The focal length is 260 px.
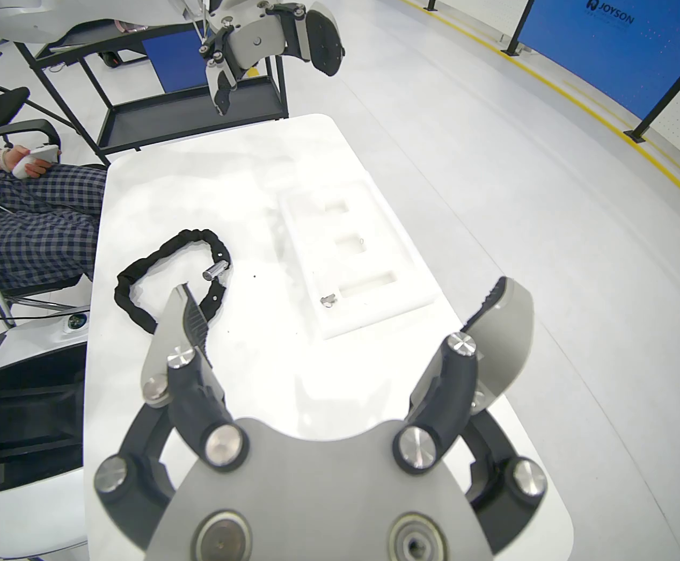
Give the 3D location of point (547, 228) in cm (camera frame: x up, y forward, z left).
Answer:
(28.0, 135.1, -112.0)

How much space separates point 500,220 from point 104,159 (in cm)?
187.3

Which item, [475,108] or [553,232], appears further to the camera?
[475,108]

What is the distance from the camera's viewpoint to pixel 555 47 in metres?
2.200

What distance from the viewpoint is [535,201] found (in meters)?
1.444

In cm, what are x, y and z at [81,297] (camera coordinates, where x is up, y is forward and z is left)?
(-7.5, 100.5, 111.7)

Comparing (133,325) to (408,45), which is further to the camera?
(408,45)

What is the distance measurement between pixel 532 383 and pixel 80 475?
1.396 metres

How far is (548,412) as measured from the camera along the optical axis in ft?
3.053

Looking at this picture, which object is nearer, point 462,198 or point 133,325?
point 133,325

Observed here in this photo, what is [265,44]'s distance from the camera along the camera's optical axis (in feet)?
0.786

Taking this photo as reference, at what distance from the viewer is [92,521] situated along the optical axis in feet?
0.939

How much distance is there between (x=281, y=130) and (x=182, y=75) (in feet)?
5.805

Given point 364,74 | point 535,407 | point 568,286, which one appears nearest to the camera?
point 535,407

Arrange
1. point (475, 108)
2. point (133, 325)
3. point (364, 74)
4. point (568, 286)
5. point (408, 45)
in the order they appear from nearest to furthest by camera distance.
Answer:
point (133, 325) < point (568, 286) < point (475, 108) < point (364, 74) < point (408, 45)

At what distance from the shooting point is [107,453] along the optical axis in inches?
12.76

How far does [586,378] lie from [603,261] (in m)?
0.674

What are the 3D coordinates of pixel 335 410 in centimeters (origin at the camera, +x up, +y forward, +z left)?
(-18.5, 36.9, 0.9)

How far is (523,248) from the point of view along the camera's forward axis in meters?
1.279

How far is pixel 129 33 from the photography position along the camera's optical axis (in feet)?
2.213

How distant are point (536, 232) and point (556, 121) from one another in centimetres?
135.8

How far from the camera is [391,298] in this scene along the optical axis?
0.415m

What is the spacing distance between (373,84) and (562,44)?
1.990 meters
